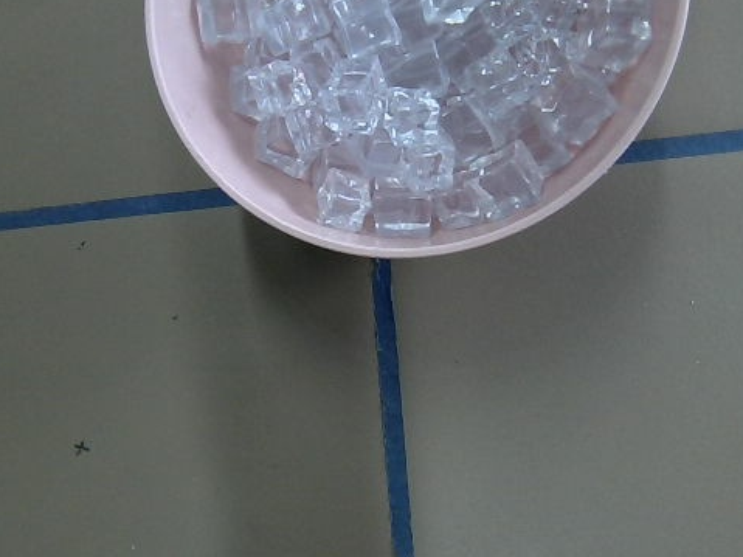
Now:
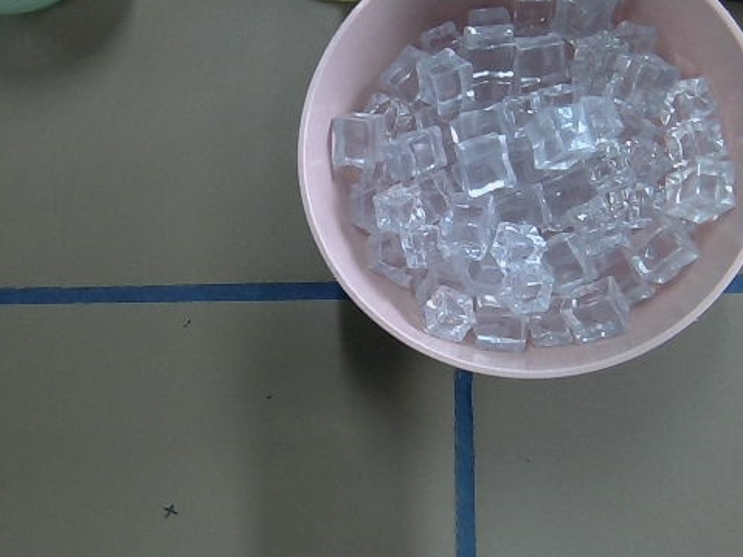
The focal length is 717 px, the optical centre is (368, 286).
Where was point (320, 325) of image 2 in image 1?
[226, 235]
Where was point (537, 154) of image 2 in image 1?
[426, 5]
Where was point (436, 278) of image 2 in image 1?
[328, 163]
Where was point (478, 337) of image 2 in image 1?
[379, 224]
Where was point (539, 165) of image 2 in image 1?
[428, 17]
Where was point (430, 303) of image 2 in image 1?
[322, 190]
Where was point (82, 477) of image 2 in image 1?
out of view
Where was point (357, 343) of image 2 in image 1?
[265, 251]
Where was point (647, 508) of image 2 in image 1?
[589, 402]
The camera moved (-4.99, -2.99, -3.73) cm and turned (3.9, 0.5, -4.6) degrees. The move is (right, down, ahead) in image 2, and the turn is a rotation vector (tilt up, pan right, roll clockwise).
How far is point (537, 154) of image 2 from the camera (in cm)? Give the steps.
In image 1: (426, 5)
Lens distortion: small
Without the rotation = (426, 5) rotated by (-3.9, -0.5, 4.6) degrees = (438, 65)
Disparity in x = 438 − 537 = -99 px
Pixels from centre = 438 − 368 = 70 px
Depth = (focal length × move right − pixels from centre × move ahead) ÷ disparity = (717 × (-4.99) − 70 × (-3.73)) ÷ (-99) = (-3577.83 − (-261.1)) ÷ (-99) = -3316.73 ÷ (-99) = 33.5 cm
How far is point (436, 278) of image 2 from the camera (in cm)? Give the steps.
In image 1: (328, 163)
Lens distortion: small
Without the rotation = (328, 163) rotated by (-3.9, -0.5, 4.6) degrees = (330, 210)
Disparity in x = 330 − 436 = -106 px
Pixels from centre = 330 − 368 = -38 px
Depth = (focal length × move right − pixels from centre × move ahead) ÷ disparity = (717 × (-4.99) − (-38) × (-3.73)) ÷ (-106) = (-3577.83 − 141.74) ÷ (-106) = -3719.57 ÷ (-106) = 35.1 cm
